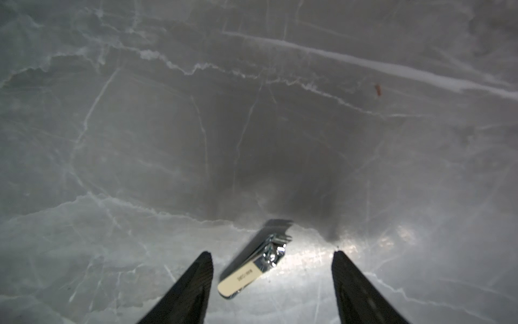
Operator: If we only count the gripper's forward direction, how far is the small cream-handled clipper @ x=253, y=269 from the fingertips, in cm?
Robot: 1.1 centimeters ahead.
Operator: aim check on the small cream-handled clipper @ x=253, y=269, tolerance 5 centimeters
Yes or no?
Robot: Yes
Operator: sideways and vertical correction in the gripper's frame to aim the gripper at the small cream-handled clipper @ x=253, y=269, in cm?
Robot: Go 0.7 centimeters left and 2.2 centimeters down.
